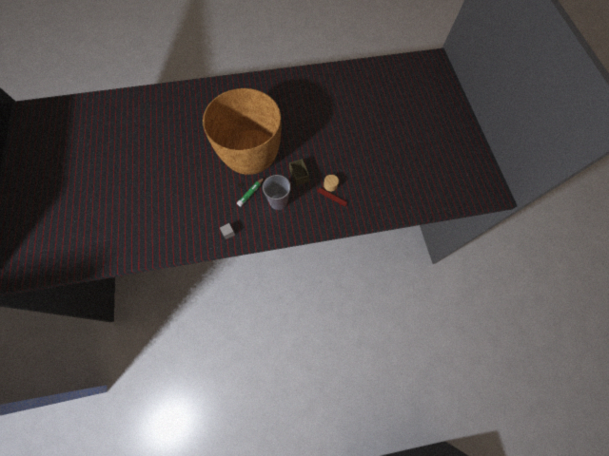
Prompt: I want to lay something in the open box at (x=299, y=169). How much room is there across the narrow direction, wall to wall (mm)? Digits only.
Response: 43

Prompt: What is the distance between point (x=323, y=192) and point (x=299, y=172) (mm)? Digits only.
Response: 116

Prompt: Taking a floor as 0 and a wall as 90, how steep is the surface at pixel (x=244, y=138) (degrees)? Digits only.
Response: 0

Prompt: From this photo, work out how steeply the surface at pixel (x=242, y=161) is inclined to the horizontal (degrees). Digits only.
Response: 85

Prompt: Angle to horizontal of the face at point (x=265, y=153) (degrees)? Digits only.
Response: 86

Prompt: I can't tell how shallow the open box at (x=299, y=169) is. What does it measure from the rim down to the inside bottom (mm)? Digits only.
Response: 38

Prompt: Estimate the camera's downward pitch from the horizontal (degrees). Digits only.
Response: 69

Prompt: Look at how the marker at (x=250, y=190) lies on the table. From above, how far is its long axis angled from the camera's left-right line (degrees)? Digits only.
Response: 53

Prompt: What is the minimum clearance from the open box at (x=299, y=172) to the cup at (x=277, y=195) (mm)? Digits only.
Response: 50

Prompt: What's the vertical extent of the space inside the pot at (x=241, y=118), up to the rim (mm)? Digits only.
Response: 175

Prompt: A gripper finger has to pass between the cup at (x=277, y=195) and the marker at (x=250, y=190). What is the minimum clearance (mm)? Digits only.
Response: 54

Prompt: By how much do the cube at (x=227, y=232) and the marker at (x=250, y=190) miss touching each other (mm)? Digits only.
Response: 77

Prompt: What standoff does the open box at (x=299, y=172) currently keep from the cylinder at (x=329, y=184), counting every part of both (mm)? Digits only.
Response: 53

